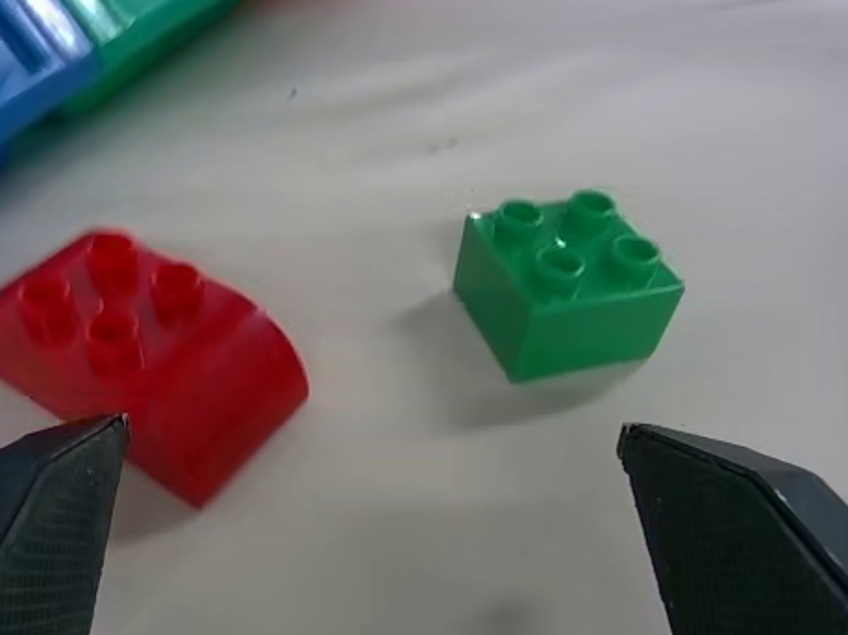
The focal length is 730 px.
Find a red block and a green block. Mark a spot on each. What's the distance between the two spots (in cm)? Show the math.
Red block: at (113, 326), depth ≈ 12.0 cm
Green block: at (567, 293), depth ≈ 13.1 cm
Offset across the image ≈ 7.9 cm
Depth offset = 13.1 - 12.0 = 1.1 cm
Distance = sqrt(offset across the image^2 + depth offset^2) = sqrt(7.9^2 + 1.1^2) = 8.0 cm
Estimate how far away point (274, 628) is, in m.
0.106
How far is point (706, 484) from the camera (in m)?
0.080
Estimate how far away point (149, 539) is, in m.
0.116
